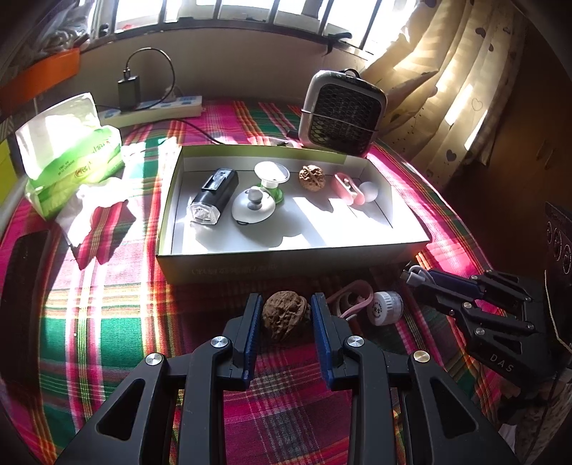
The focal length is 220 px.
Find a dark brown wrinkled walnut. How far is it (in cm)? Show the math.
Location: (285, 310)
Edge pixels: (265, 327), (303, 297)
Size in the image = sqrt((303 - 265)^2 + (327 - 297)^2) = 48 px
Actual size: about 2.5 cm
Distance = focal length * actual size / size in the image = 220 * 2.5 / 48 = 11.5 cm
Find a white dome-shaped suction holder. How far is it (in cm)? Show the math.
Location: (253, 205)
Edge pixels: (232, 216), (271, 196)
Size in the image = sqrt((271 - 232)^2 + (216 - 196)^2) = 44 px
Actual size: about 3.8 cm
Distance = focal length * actual size / size in the image = 220 * 3.8 / 44 = 19.0 cm
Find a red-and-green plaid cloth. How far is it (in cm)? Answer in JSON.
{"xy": [110, 310], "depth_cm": 11.8}
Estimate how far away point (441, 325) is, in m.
0.17
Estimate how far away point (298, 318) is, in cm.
10.3
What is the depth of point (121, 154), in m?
0.20
